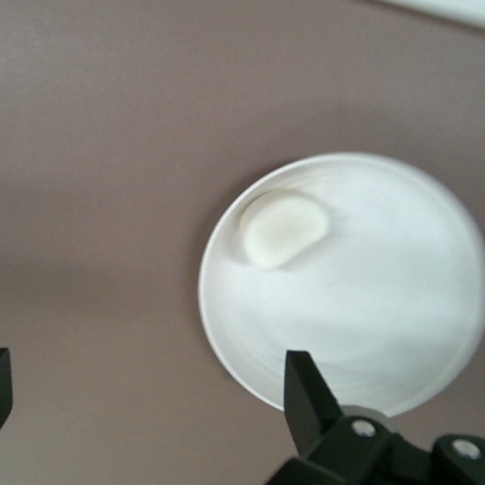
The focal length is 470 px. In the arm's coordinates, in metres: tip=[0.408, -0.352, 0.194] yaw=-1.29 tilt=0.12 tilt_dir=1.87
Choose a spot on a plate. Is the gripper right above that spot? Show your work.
Plate: at (384, 299)
Where the gripper would land: (195, 256)
Error right in the picture ≈ 0.144 m
Error up in the picture ≈ -0.033 m
Picture right, in the arm's axes = (cos(yaw), sin(yaw)) = (cos(-1.29), sin(-1.29)) = (0.277, -0.961)
Picture up, in the arm's axes = (-sin(yaw), cos(yaw)) = (0.961, 0.277)
Move = error right × picture right + error up × picture up = 0.144 × (0.277, -0.961) + (-0.033) × (0.961, 0.277) = (0.008, -0.148) m
New position = tip + move = (0.408, -0.352) + (0.008, -0.148) = (0.416, -0.500) m
Distance to move = √(0.008² + (-0.148)²) = 0.148 m
Lined up (within 0.02 m)? 0.148 ≥ 0.02, so no
